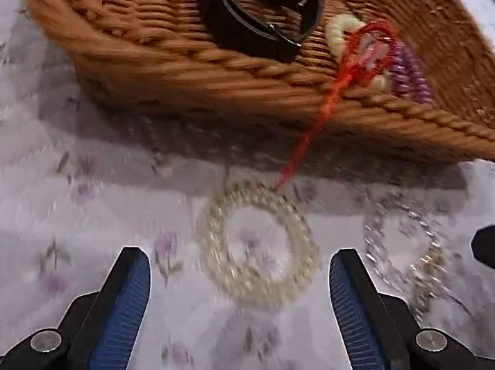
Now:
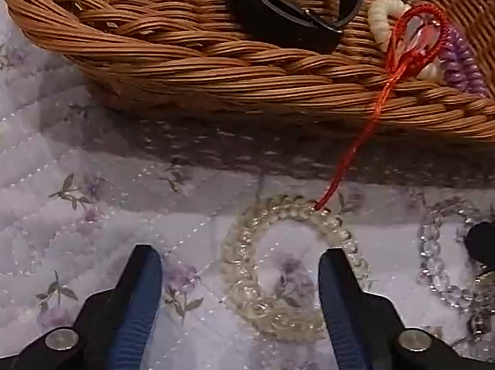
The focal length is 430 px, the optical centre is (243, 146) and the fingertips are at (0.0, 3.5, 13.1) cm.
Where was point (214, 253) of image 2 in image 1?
[191, 226]
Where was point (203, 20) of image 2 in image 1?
[180, 29]
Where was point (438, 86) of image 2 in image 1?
[383, 94]
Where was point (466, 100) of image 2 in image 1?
[405, 106]
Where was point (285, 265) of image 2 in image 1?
[249, 241]
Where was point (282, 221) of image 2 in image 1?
[246, 204]
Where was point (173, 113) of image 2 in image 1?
[154, 109]
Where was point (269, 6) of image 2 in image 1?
[238, 20]
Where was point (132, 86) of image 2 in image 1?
[127, 84]
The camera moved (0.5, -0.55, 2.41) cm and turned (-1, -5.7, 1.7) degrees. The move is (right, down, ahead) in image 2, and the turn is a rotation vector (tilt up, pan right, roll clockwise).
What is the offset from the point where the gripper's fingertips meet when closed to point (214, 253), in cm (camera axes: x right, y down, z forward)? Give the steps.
Match in image 1: (191, 226)
Lens distortion: small
Without the rotation = (191, 226) rotated by (1, 5.7, -1.7) degrees = (236, 219)
Disparity in y = 219 - 253 = -34 px
Pixels from centre = 219 - 146 = 73 px
Depth = (focal length · move down - pixels from centre · move ahead) / disparity = (430 · (-0.55) - 73 · 2.41) / (-34) = (-236.5 - 175.93) / (-34) = -412.43 / (-34) = 12.1 cm
Right of the camera = (x - centre x) · depth / focal length = (214 - 243) · 12.1 / 430 = -0.8 cm
Down from the camera = (y - centre y) · depth / focal length = (253 - 146) · 12.1 / 430 = 3.0 cm
Offset = (right, down, depth) - fingertips = (-0.8, 3.0, 12.1) - (0.0, 3.5, 13.1) = (-0.8, -0.5, -1.0) cm
Is that point where the fingertips would close? yes
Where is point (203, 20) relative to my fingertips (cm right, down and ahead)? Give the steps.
Match in image 1: (180, 29)
Lens distortion: small
Without the rotation = (180, 29) rotated by (1, 5.7, -1.7) degrees = (219, 23)
Disparity in x = 219 - 203 = 16 px
Pixels from centre = 219 - 243 = -24 px
Depth = (focal length · move right - pixels from centre · move ahead) / disparity = (430 · 0.5 - (-24) · 2.41) / 16 = (215 - (-57.84)) / 16 = 272.84 / 16 = 17.1 cm
Right of the camera ≈ -1.6 cm
Down from the camera ≈ -5.2 cm
Offset = (right, down, depth) - fingertips = (-1.6, -5.2, 17.1) - (0.0, 3.5, 13.1) = (-1.6, -8.7, 4.0) cm
Is that point where the fingertips would close? no
